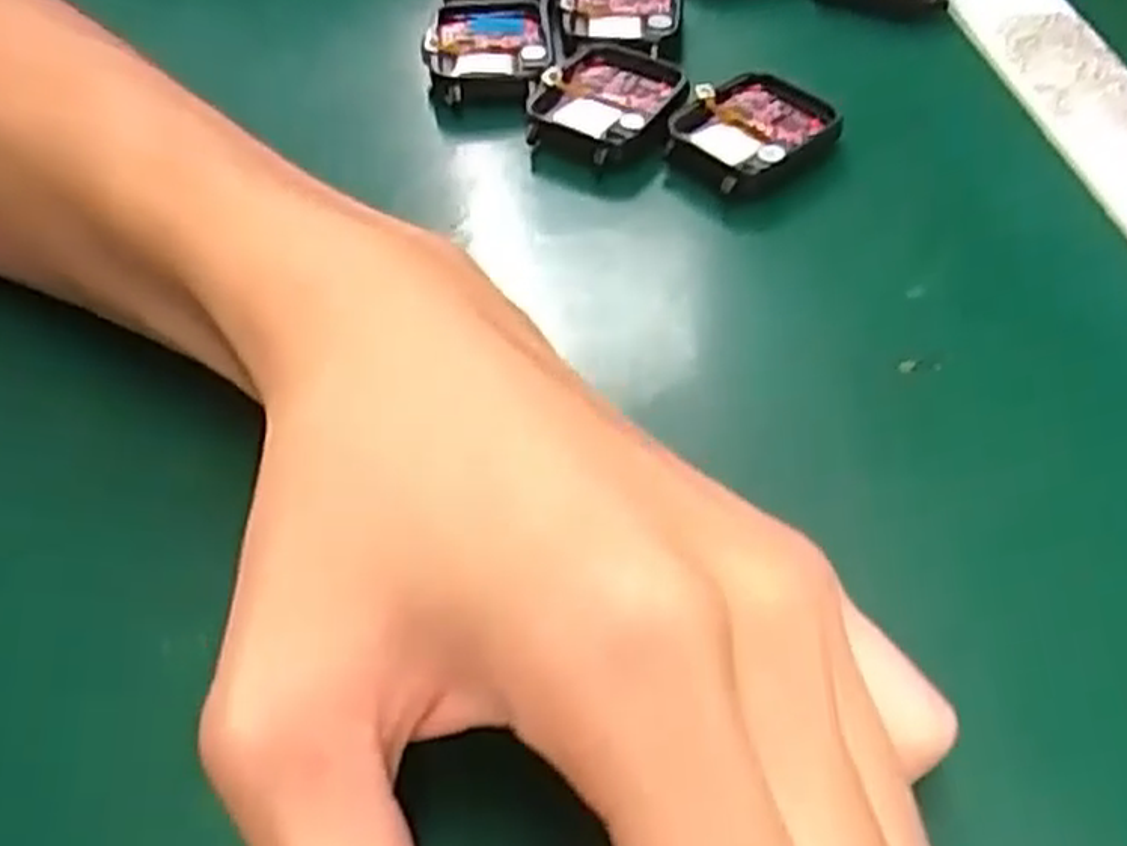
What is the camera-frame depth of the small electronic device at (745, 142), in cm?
29.8
